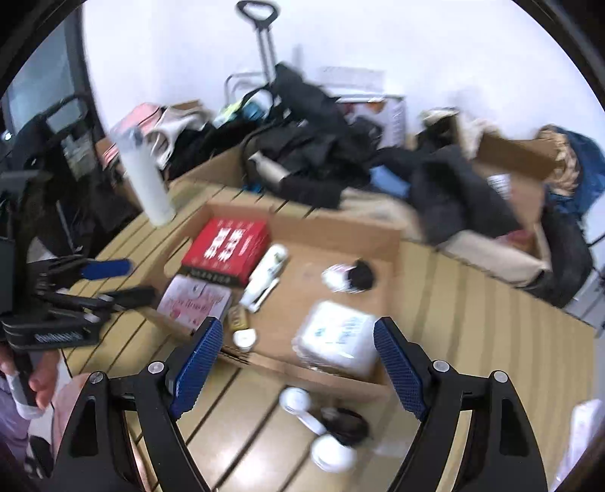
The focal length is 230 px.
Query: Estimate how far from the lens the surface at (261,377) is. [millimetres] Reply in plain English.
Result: The depth is 235 mm.
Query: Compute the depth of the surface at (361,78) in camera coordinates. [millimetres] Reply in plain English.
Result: 614 mm or so.
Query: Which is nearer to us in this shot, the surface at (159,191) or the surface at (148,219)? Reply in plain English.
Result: The surface at (159,191) is closest.
